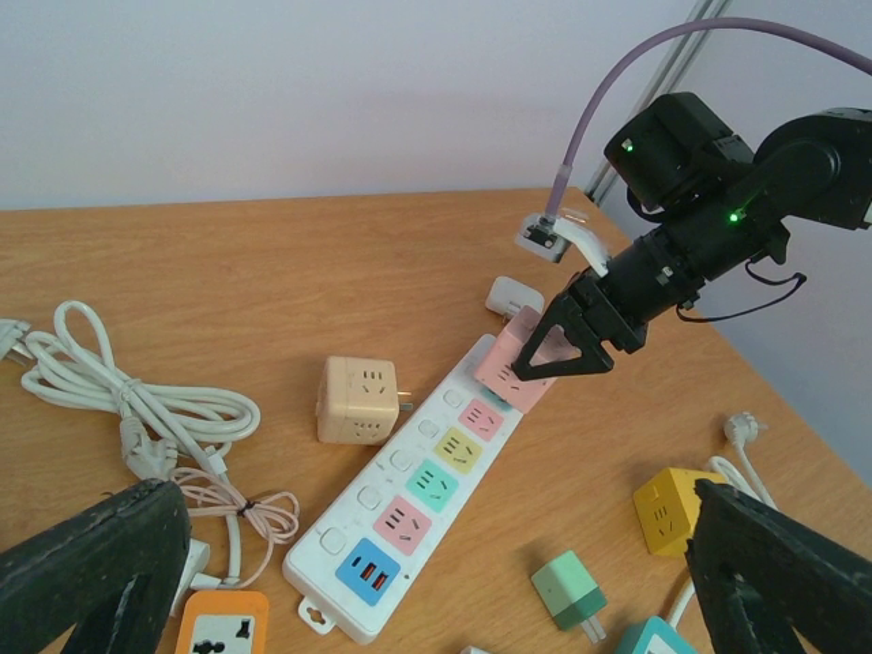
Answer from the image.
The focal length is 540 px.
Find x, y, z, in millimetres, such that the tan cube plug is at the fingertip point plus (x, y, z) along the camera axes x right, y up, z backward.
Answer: [-57, -32, -318]
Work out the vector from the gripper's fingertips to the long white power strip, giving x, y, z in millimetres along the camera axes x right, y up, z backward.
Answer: [-50, -127, -266]
